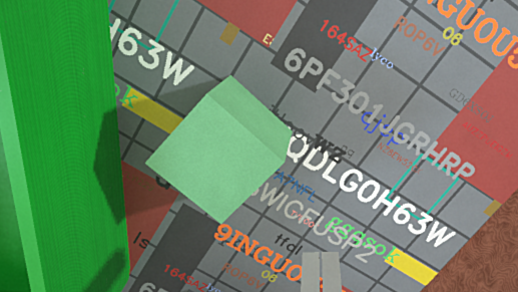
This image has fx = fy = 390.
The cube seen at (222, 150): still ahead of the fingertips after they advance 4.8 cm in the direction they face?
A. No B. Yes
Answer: A.
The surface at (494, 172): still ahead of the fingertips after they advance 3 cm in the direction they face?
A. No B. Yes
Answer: B.
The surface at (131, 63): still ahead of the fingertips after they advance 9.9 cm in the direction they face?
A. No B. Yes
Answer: A.
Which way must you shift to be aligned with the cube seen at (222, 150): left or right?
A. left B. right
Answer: A.
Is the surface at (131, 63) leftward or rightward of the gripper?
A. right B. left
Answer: B.
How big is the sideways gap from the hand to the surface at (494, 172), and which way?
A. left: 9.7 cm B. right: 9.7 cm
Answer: B.
